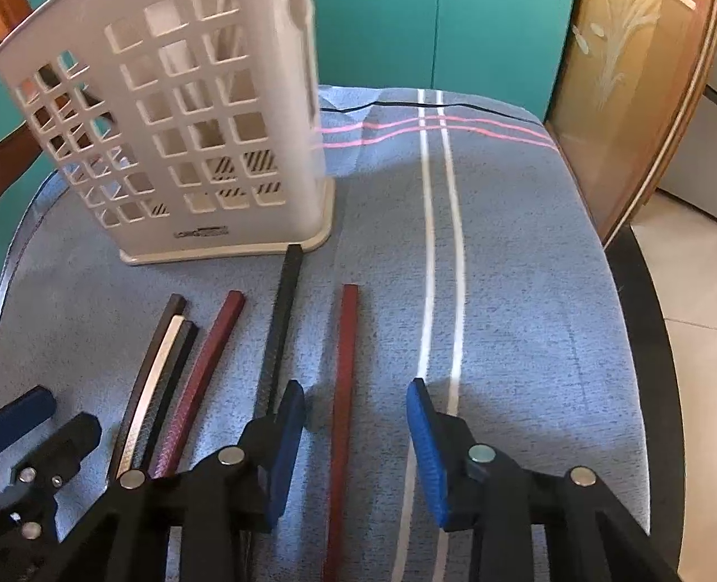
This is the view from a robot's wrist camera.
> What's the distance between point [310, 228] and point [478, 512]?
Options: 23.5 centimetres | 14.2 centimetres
14.2 centimetres
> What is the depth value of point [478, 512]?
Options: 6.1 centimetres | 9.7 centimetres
6.1 centimetres
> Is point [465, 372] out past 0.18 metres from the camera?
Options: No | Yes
No
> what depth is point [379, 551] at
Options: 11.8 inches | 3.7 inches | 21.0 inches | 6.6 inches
3.7 inches
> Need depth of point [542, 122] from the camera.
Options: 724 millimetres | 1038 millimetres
1038 millimetres
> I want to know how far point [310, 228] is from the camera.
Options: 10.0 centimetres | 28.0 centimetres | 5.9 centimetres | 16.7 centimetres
16.7 centimetres
